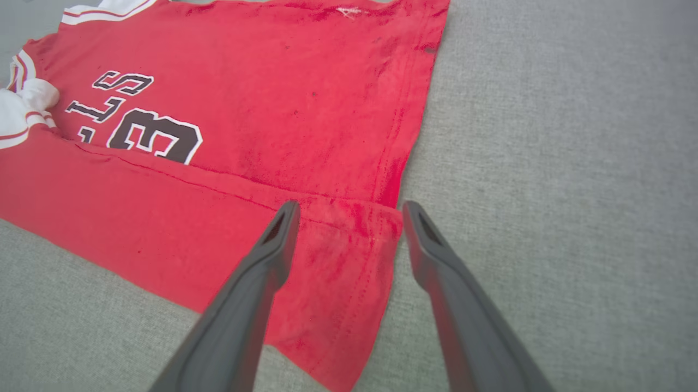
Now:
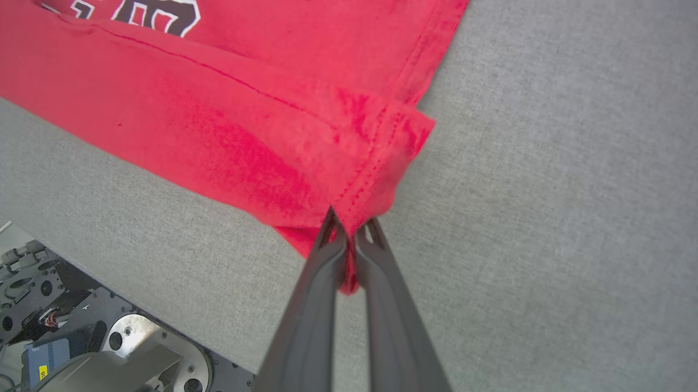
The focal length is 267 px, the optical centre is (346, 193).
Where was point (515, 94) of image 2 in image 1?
[510, 207]
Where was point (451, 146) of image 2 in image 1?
hidden
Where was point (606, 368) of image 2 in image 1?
out of view
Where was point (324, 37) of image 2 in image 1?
[294, 177]
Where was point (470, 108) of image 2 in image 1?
[464, 230]
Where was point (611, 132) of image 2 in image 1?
[632, 231]
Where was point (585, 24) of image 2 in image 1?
[561, 122]
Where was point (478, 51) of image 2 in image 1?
[457, 168]
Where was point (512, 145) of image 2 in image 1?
[524, 267]
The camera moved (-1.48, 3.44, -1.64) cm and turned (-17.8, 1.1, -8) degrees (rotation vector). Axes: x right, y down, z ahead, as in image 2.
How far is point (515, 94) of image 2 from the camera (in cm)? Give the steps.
Same point in image 1: (510, 207)
Lens distortion: small
Without the rotation = (510, 207) rotated by (17.8, -1.1, 8) degrees = (508, 146)
Parallax in y = 146 - 94 = 52 px
Pixels from centre = 146 - 193 = -47 px
Depth = (focal length * move down - pixels from centre * move ahead) / parallax = (267 * 3.44 - (-47) * (-1.64)) / 52 = (918.48 - 77.08) / 52 = 841.4 / 52 = 16.2 cm
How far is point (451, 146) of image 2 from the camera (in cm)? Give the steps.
Same point in image 1: hidden, so can't triangulate
Depth ~ 15.4 cm
